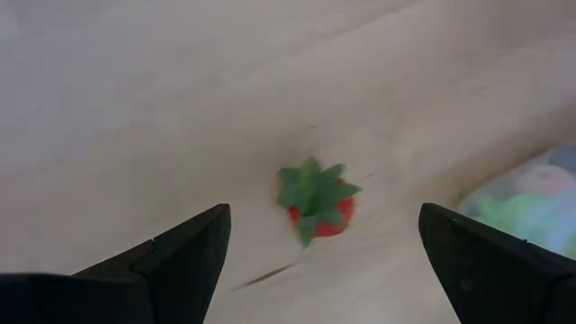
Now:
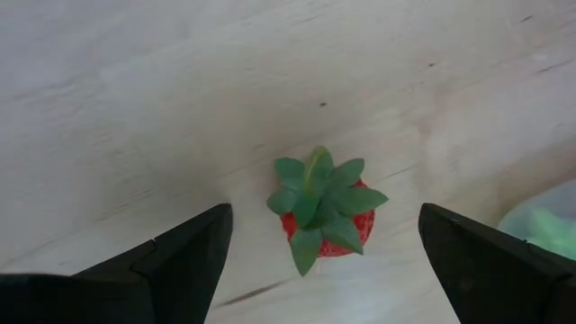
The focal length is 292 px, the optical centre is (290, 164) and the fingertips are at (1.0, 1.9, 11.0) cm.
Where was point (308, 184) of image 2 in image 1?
[304, 184]
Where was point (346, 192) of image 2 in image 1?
[330, 188]
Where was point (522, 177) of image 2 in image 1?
[471, 170]
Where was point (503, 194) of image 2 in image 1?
[458, 183]
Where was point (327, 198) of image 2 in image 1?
[318, 193]
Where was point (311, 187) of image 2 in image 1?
[306, 187]
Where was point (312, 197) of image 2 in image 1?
[307, 193]
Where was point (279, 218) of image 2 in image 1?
[285, 211]
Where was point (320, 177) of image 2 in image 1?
[313, 179]
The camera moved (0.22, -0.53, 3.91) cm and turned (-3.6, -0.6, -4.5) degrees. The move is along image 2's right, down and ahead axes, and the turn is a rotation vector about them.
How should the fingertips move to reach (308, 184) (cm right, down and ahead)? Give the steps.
Same point in image 1: (304, 184)
Lens distortion: small
Without the rotation = (304, 184) rotated by (3.6, 0.6, 4.5) degrees = (306, 167)
Shift in y = 167 - 184 = -17 px
Pixels from centre = 167 - 164 = 3 px
Depth = (focal length × move down - pixels from centre × move ahead) / shift = (292 × (-0.53) - 3 × 3.91) / (-17) = (-154.76 - 11.73) / (-17) = -166.49 / (-17) = 9.8 cm
Right of the camera = (x - centre x) × depth / focal length = (308 - 290) × 9.8 / 292 = 0.6 cm
Down from the camera = (y - centre y) × depth / focal length = (184 - 164) × 9.8 / 292 = 0.7 cm
From the fingertips = (right, down, depth) - fingertips = (0.6, 0.7, 9.8) - (1.0, 1.9, 11.0) = (-0.4, -1.2, -1.2) cm
Between the fingers? maybe
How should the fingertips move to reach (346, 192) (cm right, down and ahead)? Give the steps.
Same point in image 1: (330, 188)
Lens distortion: small
Without the rotation = (330, 188) rotated by (3.6, 0.6, 4.5) degrees = (332, 173)
Shift in y = 173 - 192 = -19 px
Pixels from centre = 173 - 164 = 9 px
Depth = (focal length × move down - pixels from centre × move ahead) / shift = (292 × (-0.53) - 9 × 3.91) / (-19) = (-154.76 - 35.19) / (-19) = -189.95 / (-19) = 10.0 cm
Right of the camera = (x - centre x) × depth / focal length = (346 - 290) × 10.0 / 292 = 1.9 cm
Down from the camera = (y - centre y) × depth / focal length = (192 - 164) × 10.0 / 292 = 1.0 cm
From the fingertips = (right, down, depth) - fingertips = (1.9, 1.0, 10.0) - (1.0, 1.9, 11.0) = (0.9, -0.9, -1.0) cm
Between the fingers? maybe
